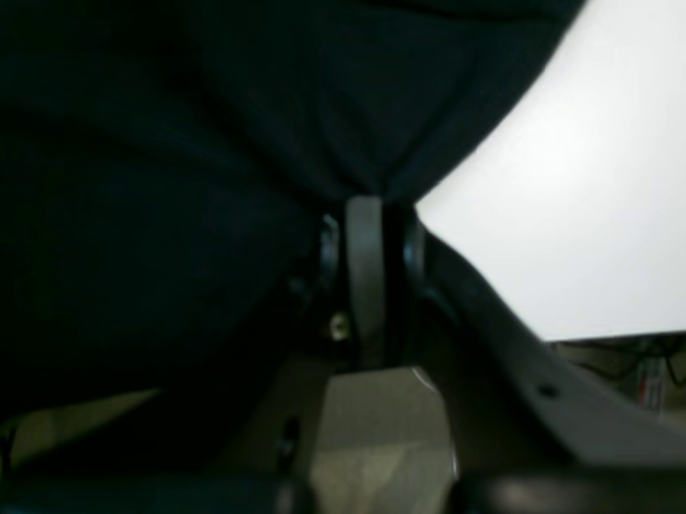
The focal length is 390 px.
the point at (490, 117) to the point at (682, 323) straight line (centimeters):
9.5
the point at (577, 23) depth (centimeters):
10.5
point-to-point distance the point at (460, 150)–the point at (432, 51) (centimeters):
3.1
range the point at (577, 23) to the point at (602, 27) (centimeters):
0.8
the point at (460, 150) range from camera (centimeters):
10.5
